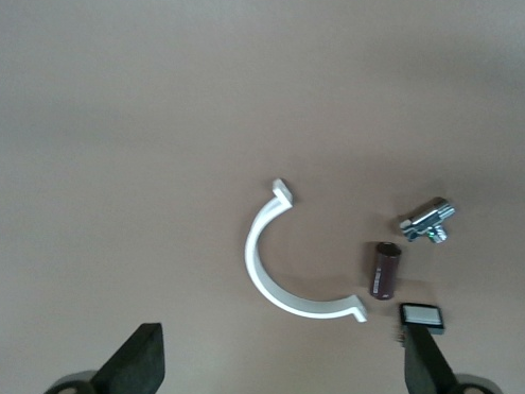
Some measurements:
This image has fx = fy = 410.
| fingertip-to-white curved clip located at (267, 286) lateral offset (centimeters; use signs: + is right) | -4.0 |
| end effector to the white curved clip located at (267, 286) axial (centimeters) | 31.7 |
